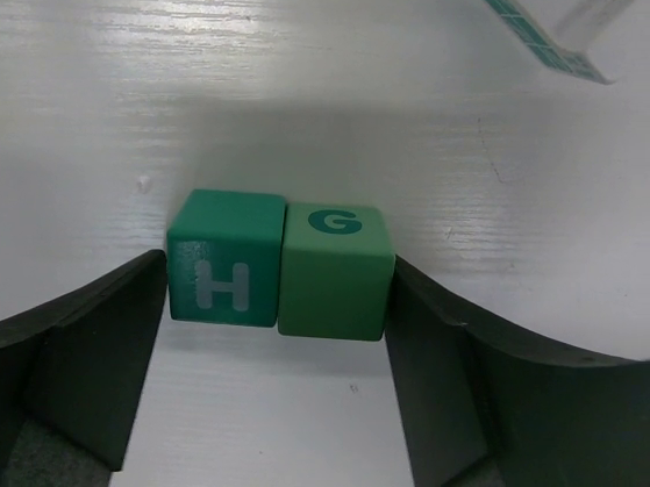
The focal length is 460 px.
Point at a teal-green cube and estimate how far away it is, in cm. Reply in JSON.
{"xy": [225, 236], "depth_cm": 11.8}
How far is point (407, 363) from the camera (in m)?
0.114
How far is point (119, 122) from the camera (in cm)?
13.6
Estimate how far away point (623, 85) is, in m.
0.126
